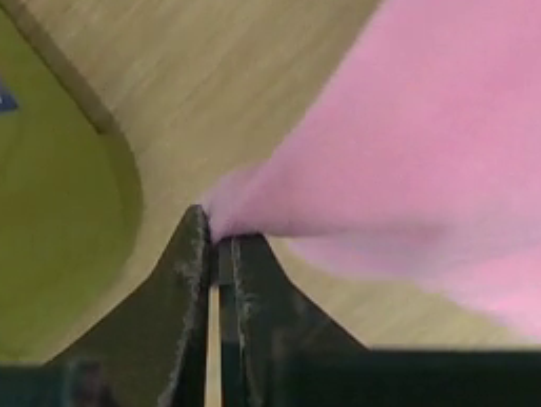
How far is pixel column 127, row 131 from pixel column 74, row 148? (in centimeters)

Around 4.7 cm.

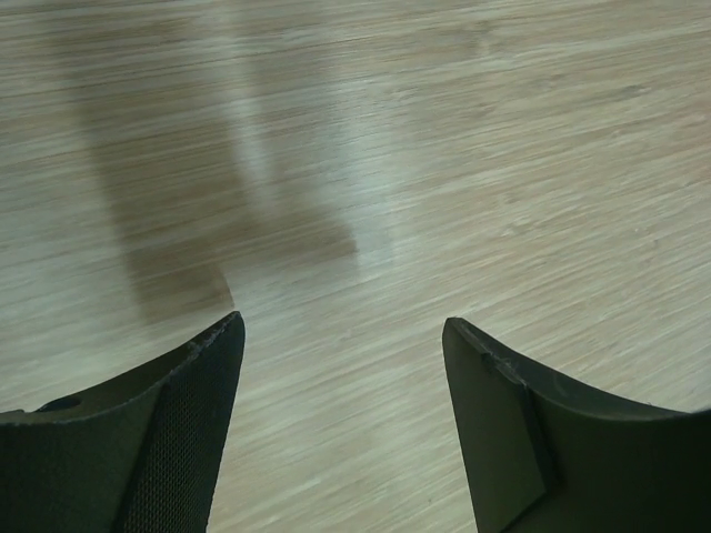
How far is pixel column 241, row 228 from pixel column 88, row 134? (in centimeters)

Around 5.1 cm.

